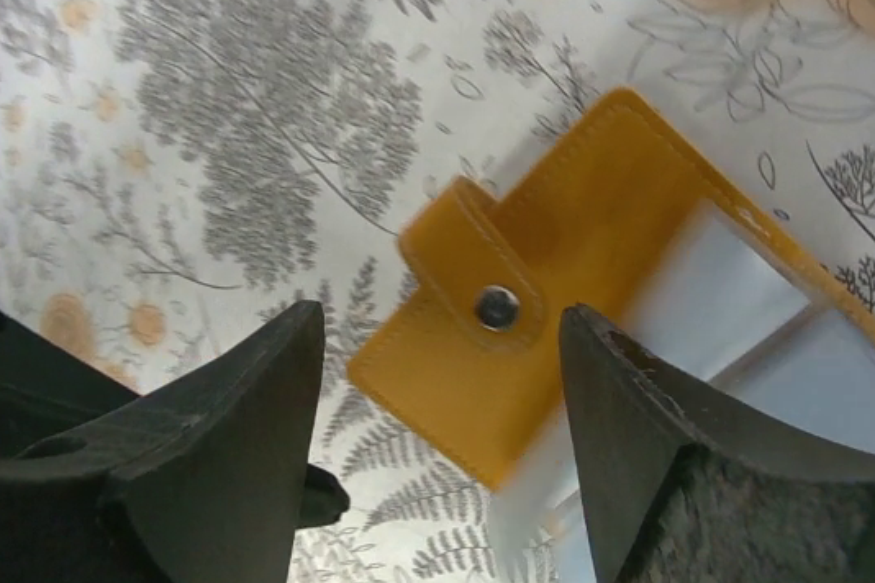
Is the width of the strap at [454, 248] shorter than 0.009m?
No

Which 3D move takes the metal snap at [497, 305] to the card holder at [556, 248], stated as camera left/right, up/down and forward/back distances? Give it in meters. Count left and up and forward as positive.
-0.014, 0.013, 0.004

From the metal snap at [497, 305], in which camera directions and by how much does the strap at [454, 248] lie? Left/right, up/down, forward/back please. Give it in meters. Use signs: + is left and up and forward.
0.010, 0.013, 0.000

